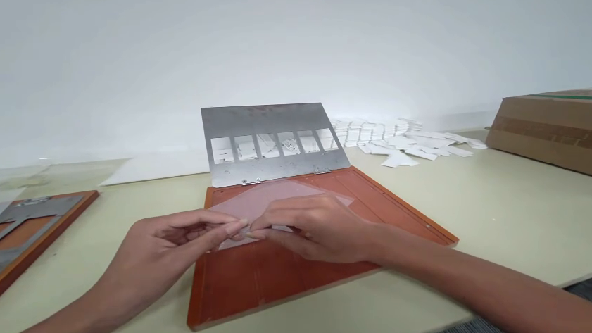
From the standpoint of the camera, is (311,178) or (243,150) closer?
(311,178)

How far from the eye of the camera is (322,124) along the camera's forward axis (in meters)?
0.519

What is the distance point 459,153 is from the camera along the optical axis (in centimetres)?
56.0

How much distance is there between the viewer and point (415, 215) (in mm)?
323

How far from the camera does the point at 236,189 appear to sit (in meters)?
0.426

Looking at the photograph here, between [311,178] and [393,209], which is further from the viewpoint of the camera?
[311,178]

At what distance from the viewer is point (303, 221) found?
7.88 inches

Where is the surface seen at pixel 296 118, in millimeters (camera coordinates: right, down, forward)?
(1, -150, 515)

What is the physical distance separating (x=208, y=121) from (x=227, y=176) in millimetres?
171

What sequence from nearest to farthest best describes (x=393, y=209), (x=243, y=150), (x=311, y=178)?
(x=393, y=209), (x=311, y=178), (x=243, y=150)

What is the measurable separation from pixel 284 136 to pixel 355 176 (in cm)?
28.6

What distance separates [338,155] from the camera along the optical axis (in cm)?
48.9

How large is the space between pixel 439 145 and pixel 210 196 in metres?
0.624

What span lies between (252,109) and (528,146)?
694 millimetres

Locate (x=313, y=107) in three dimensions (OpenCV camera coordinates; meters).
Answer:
(0.045, -0.195, 0.535)

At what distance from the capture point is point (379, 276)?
0.784ft

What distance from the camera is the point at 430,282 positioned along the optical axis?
20.3 cm

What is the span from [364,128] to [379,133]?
6.0cm

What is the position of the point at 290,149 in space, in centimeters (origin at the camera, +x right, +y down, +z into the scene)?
(-1.2, -6.2, 59.2)

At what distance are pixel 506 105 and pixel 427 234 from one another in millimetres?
553

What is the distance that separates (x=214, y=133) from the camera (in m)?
0.475

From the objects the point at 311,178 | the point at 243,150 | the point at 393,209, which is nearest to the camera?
the point at 393,209
